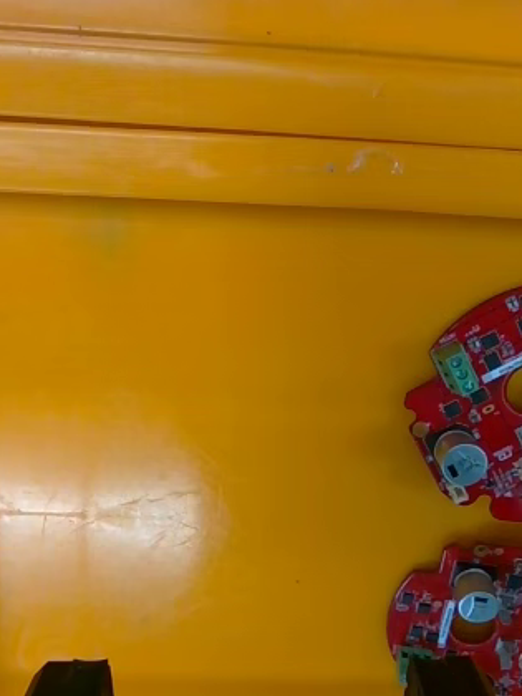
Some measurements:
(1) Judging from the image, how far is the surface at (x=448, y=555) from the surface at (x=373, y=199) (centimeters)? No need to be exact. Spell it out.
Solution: seventeen centimetres
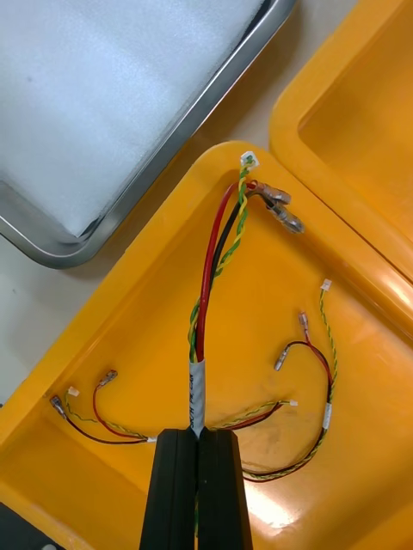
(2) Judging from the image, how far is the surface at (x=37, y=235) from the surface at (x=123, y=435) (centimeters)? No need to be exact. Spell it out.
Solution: nineteen centimetres
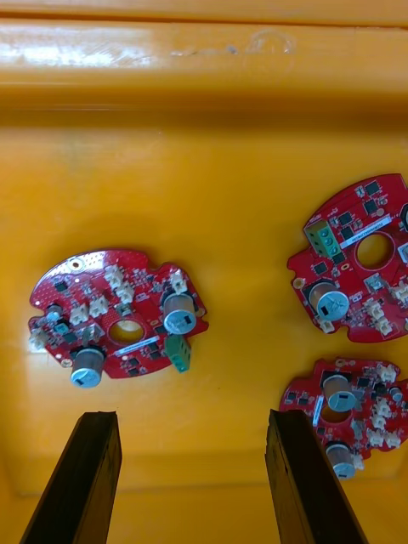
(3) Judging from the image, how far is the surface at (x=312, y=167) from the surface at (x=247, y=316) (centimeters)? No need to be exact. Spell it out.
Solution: nine centimetres
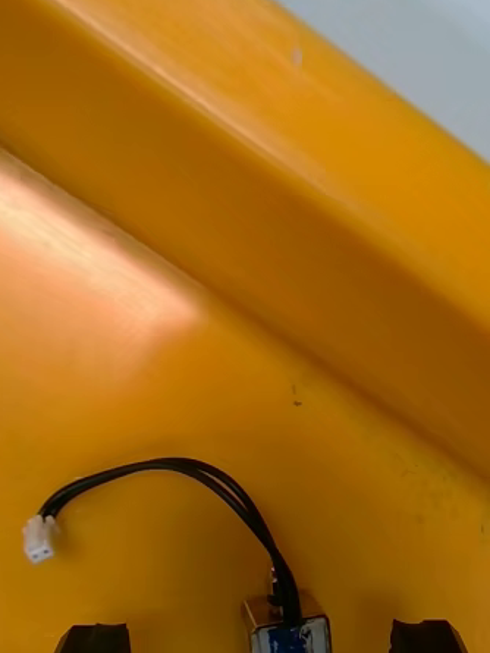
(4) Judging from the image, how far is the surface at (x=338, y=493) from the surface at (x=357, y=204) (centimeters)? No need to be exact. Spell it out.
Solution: eight centimetres
